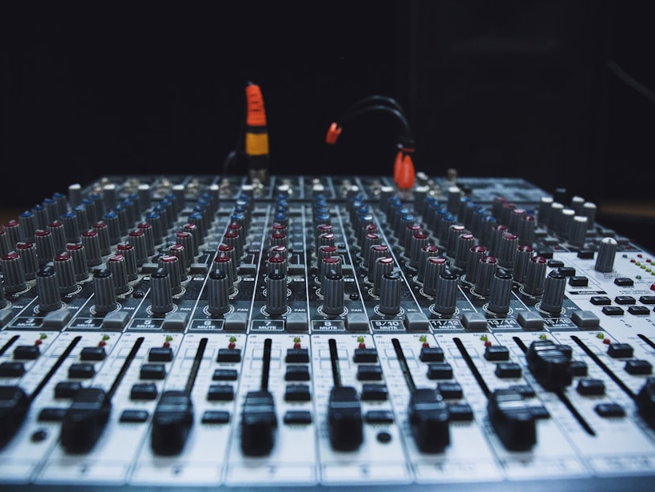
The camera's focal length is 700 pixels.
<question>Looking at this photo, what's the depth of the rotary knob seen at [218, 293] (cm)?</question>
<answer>Approximately 26.2 cm</answer>
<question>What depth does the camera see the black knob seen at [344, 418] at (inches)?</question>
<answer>Approximately 7.5 in</answer>
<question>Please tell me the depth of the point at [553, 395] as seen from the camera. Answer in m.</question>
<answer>Approximately 0.217 m</answer>
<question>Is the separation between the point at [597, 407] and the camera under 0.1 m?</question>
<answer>No</answer>
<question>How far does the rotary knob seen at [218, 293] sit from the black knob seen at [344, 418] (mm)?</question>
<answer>Approximately 90 mm</answer>
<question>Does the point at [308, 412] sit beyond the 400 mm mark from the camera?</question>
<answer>No</answer>
